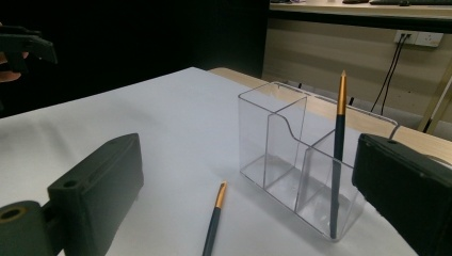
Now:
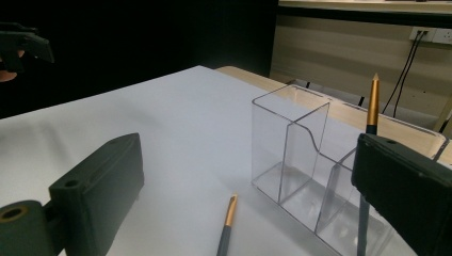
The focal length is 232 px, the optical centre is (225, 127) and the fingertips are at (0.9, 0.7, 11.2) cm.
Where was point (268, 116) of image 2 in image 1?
[251, 108]
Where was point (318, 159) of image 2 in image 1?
[299, 149]
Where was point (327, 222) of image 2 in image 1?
[306, 202]
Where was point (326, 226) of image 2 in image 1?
[305, 206]
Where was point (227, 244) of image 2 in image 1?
[217, 222]
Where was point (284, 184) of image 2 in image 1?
[268, 171]
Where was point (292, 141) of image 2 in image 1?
[273, 130]
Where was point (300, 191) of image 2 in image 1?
[283, 178]
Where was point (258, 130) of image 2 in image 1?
[244, 122]
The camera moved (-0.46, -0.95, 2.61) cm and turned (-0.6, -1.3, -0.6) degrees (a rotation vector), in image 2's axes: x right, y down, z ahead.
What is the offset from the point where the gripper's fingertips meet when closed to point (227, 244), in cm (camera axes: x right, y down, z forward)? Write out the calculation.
Match in image 1: (217, 222)
Lens distortion: small
Without the rotation = (217, 222) rotated by (0.6, 1.3, 0.6) degrees = (221, 219)
Parallax in y = 219 - 244 = -25 px
Pixels from centre = 219 - 127 = 92 px
Depth = (focal length * move down - pixels from centre * move ahead) / parallax = (232 * (-0.95) - 92 * 2.61) / (-25) = (-220.4 - 240.12) / (-25) = -460.52 / (-25) = 18.4 cm
Right of the camera = (x - centre x) * depth / focal length = (227 - 225) * 18.4 / 232 = 0.2 cm
Down from the camera = (y - centre y) * depth / focal length = (244 - 127) * 18.4 / 232 = 9.3 cm
Offset = (right, down, depth) - fingertips = (0.2, 9.3, 18.4) - (0.9, 0.7, 11.2) = (-0.7, 8.6, 7.2) cm
If I closed now, would that point be between the fingertips? no
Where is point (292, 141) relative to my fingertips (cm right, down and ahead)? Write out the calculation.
Match in image 1: (273, 130)
Lens distortion: small
Without the rotation = (273, 130) rotated by (0.6, 1.3, 0.6) degrees = (278, 128)
Parallax in x = 278 - 292 = -14 px
Pixels from centre = 278 - 225 = 53 px
Depth = (focal length * move right - pixels from centre * move ahead) / parallax = (232 * (-0.46) - 53 * 2.61) / (-14) = (-106.72 - 138.33) / (-14) = -245.05 / (-14) = 17.5 cm
Right of the camera = (x - centre x) * depth / focal length = (292 - 225) * 17.5 / 232 = 5.1 cm
Down from the camera = (y - centre y) * depth / focal length = (141 - 127) * 17.5 / 232 = 1.1 cm
Offset = (right, down, depth) - fingertips = (5.1, 1.1, 17.5) - (0.9, 0.7, 11.2) = (4.2, 0.4, 6.3) cm
If I closed now, would that point be between the fingertips? no
